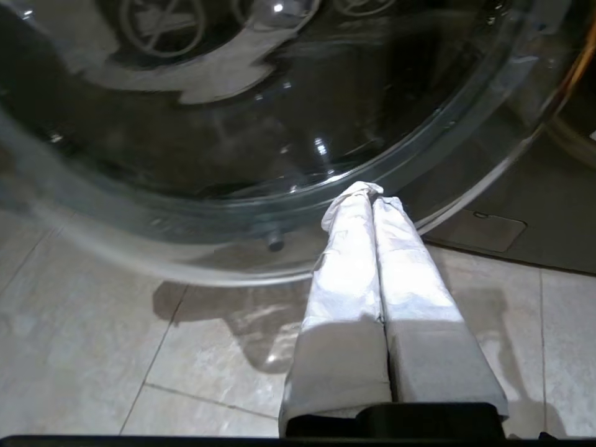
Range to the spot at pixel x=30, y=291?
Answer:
83.0 cm from the camera.
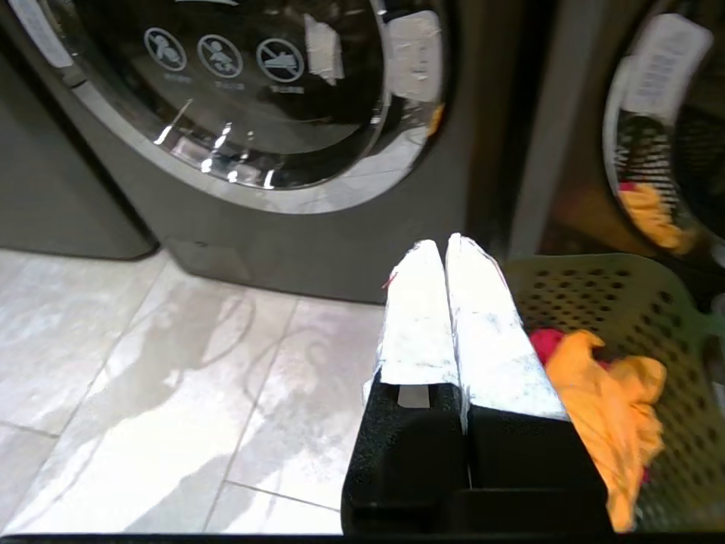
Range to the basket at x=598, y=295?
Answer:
73.5 cm from the camera.
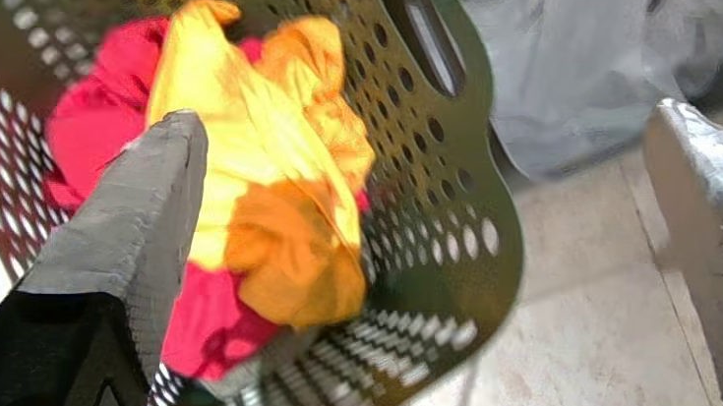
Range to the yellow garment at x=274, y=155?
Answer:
50.0 cm from the camera.
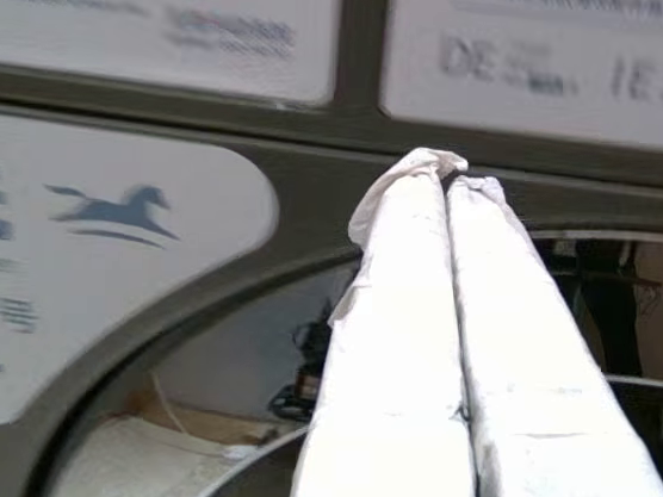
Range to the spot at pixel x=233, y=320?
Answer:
31.1 cm from the camera.
